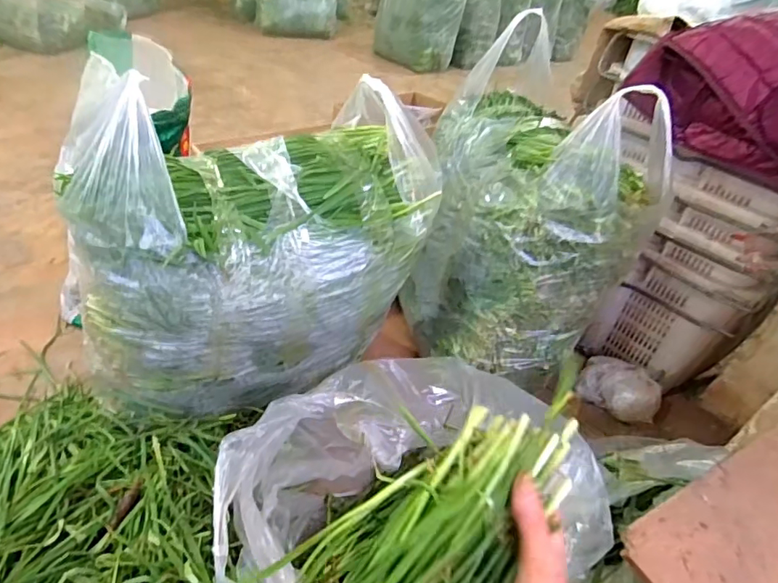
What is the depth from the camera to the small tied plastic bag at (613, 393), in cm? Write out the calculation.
Opposite edges: (580, 370), (658, 409)
Actual size across the line of sight ≈ 20.3 cm
Apparent size = √((658 − 580)² + (409 − 370)²) = 87 px
Focal length ≈ 510 px
Depth = focal length × actual size ÷ apparent size = 510 × 20.3 ÷ 87 = 119.0 cm
